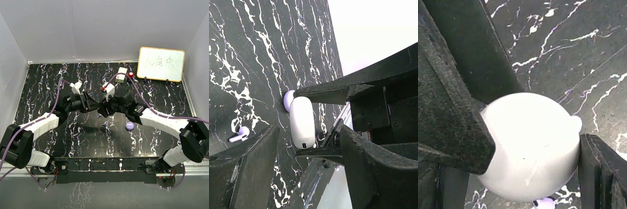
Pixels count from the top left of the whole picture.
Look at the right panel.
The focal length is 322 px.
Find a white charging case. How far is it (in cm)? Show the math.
Pixel: (527, 145)
Edge pixels: (500, 196), (549, 99)
Size in the image = √((549 - 500)² + (196 - 99)²) = 109 px
Actual size ≈ 4.7 cm
Distance = focal length · actual size / size in the image = 322 · 4.7 / 109 = 13.9 cm
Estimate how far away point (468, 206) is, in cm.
28.2
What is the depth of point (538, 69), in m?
0.296
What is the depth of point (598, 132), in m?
0.278
